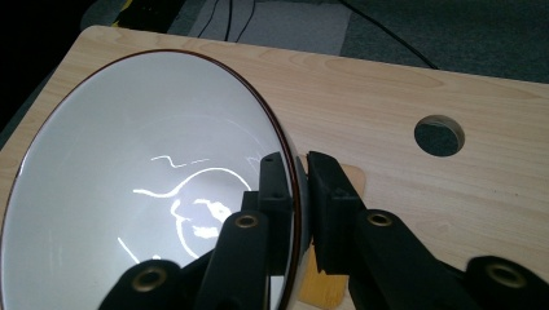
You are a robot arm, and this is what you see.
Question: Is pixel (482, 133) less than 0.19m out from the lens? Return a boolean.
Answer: False

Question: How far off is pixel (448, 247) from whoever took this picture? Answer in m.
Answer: 0.260

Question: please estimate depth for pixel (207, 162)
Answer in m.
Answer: 0.186

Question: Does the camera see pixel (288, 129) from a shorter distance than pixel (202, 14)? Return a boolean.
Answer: True

